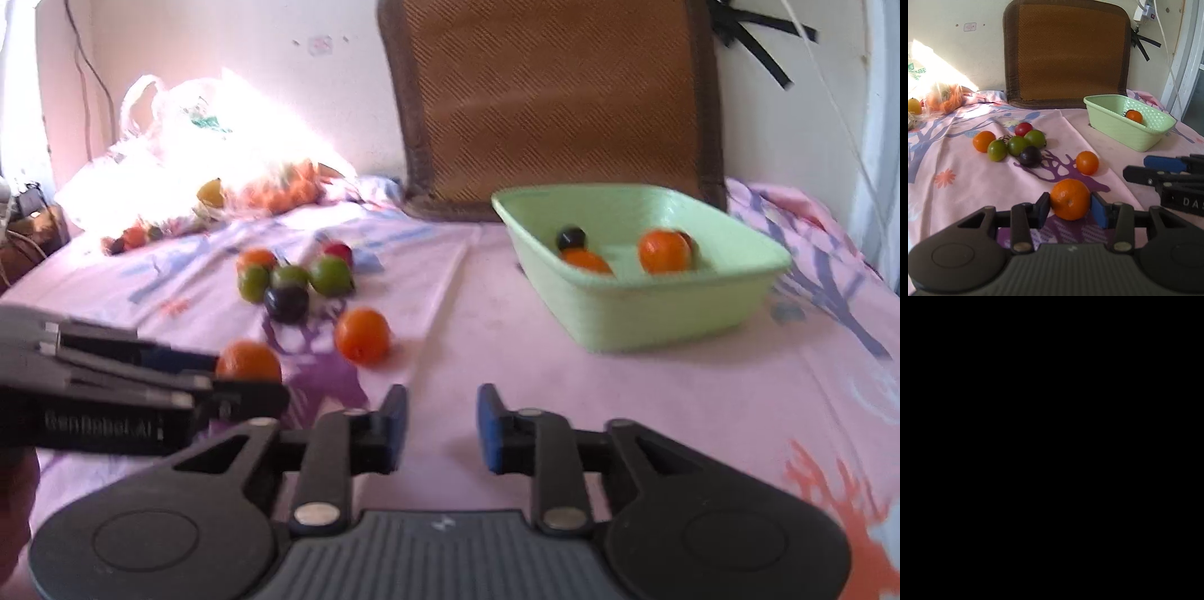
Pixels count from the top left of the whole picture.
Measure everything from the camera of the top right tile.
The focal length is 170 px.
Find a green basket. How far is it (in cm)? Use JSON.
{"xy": [1116, 130], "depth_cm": 29.3}
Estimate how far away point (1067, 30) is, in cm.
36.4
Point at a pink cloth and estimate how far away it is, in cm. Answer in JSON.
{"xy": [943, 182], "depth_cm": 15.9}
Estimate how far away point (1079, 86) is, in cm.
47.5
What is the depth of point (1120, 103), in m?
0.413
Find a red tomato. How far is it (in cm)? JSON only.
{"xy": [1023, 128], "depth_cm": 24.9}
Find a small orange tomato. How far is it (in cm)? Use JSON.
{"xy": [1087, 163], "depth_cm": 20.8}
